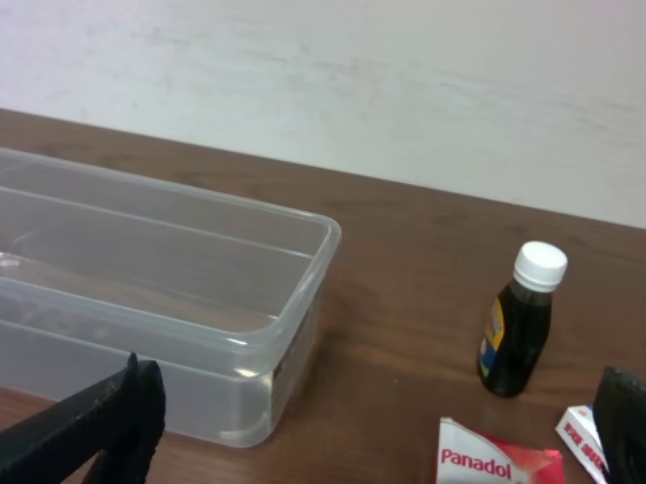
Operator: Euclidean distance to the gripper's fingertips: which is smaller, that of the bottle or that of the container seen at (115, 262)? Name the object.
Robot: the bottle
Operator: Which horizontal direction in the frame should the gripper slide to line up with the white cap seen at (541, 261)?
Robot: right
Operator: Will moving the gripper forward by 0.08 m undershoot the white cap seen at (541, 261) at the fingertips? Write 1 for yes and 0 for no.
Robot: 1
